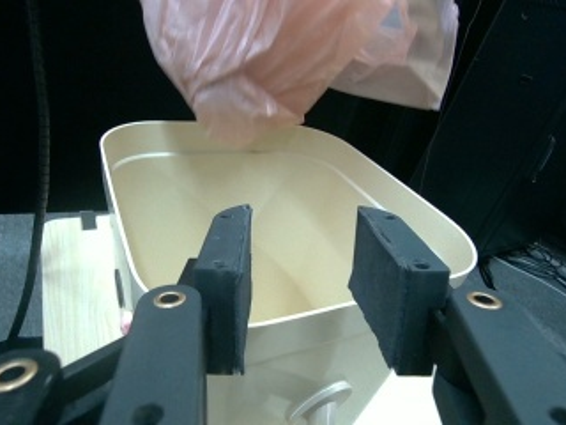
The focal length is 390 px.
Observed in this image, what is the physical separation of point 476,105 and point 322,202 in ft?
5.122

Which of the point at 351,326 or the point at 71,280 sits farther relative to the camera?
the point at 71,280

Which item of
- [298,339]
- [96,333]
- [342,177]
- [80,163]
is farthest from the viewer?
[80,163]

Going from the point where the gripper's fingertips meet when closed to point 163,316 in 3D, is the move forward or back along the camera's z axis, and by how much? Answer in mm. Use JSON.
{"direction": "back", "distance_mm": 48}

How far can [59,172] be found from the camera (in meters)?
1.238

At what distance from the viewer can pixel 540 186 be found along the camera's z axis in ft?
5.804

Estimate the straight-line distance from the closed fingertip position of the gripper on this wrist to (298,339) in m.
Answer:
0.047

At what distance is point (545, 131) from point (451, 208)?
480 mm

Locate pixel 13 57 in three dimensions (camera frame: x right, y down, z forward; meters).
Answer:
(-0.727, -0.418, 1.002)

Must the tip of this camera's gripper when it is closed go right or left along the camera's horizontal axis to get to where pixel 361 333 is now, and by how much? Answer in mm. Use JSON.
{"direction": "right", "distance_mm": 27}

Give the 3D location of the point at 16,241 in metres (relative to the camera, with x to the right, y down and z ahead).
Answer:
(-0.960, 0.105, 1.343)

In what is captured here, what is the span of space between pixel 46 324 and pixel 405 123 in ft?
5.323

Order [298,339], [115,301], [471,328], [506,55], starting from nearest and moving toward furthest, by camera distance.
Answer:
[471,328] < [298,339] < [115,301] < [506,55]

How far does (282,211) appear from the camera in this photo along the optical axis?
314 mm

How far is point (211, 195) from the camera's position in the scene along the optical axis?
0.944 feet

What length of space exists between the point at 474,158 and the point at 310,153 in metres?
1.603

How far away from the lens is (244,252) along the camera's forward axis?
8.5 centimetres

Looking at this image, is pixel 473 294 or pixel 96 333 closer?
pixel 473 294

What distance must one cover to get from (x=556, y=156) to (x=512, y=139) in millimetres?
254

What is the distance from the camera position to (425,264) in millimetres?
77

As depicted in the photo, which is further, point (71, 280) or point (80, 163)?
point (80, 163)

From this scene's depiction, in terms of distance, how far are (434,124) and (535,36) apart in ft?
1.500

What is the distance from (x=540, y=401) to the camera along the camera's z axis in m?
0.049

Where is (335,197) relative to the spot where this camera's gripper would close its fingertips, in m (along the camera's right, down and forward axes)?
(0.033, -0.017, 0.171)

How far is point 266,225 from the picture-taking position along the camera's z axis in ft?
1.048

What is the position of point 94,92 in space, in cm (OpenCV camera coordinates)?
(-57.7, -36.6, 115.2)

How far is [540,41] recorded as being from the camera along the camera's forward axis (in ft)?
4.638
